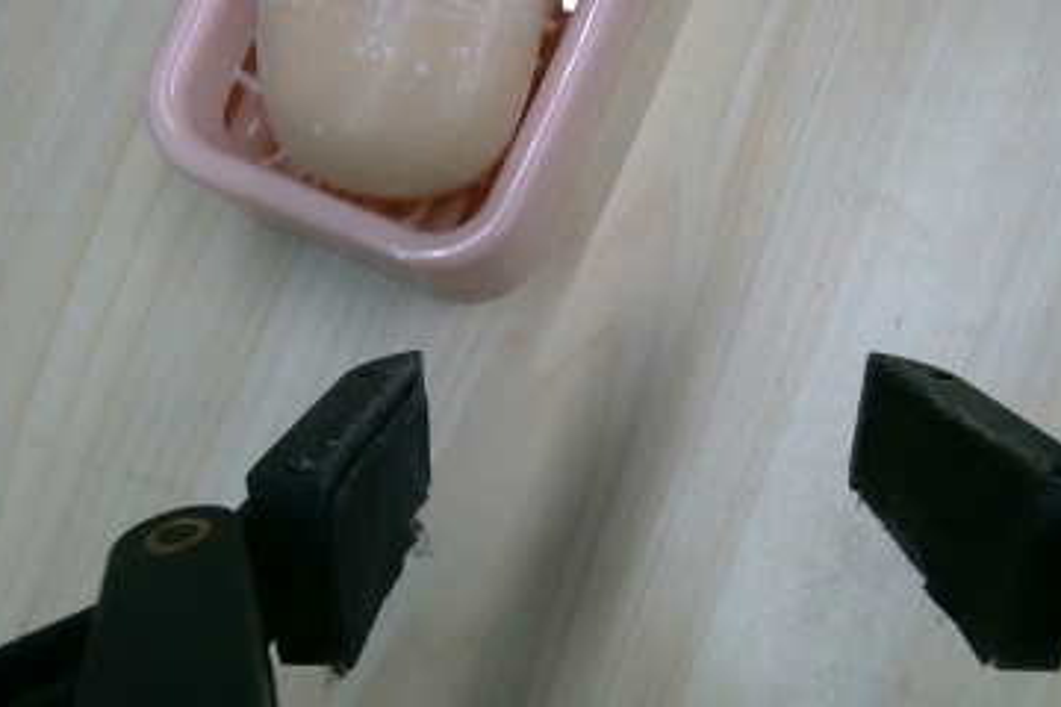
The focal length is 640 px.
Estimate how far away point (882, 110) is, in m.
0.162
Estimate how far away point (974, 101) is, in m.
0.162
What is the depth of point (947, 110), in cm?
16.2
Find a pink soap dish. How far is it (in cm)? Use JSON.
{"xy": [464, 254], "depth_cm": 12.9}
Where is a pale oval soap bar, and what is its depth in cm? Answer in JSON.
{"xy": [396, 81], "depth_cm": 12.0}
